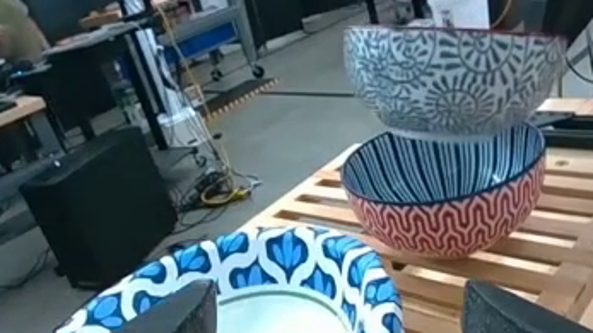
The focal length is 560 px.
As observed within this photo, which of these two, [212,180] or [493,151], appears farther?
[212,180]

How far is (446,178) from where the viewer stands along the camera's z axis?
1.248ft

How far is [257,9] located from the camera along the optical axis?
5.228m

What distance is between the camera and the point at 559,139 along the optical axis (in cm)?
77.7

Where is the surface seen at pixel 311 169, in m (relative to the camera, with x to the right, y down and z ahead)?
(0.081, 0.023, 2.966)

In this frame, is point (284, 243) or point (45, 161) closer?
point (284, 243)

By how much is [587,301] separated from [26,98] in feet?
9.007

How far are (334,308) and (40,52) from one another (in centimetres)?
297.8

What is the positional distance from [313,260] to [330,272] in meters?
0.015

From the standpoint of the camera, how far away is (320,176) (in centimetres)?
49.1

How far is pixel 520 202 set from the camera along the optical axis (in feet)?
0.977

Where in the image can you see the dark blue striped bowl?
(448, 188)

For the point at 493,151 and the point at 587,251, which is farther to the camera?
the point at 493,151

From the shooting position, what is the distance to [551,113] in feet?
2.806

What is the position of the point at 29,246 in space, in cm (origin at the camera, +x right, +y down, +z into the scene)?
(-150.9, 45.7, 308.3)

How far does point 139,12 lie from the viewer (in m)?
3.282

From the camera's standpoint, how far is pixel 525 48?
0.905ft

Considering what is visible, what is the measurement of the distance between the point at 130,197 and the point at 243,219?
1.742 ft
